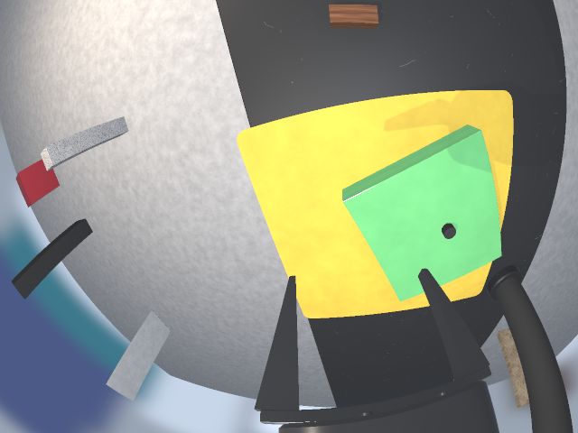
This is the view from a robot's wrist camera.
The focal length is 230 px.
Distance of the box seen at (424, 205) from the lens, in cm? ~26.4cm.
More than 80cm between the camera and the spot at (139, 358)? Yes.
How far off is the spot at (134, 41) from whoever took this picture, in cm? ~81.9cm.
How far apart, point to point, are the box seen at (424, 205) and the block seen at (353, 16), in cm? ~24.0cm.
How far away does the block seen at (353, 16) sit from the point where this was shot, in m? ~0.178m.
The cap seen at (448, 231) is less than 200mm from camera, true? No.
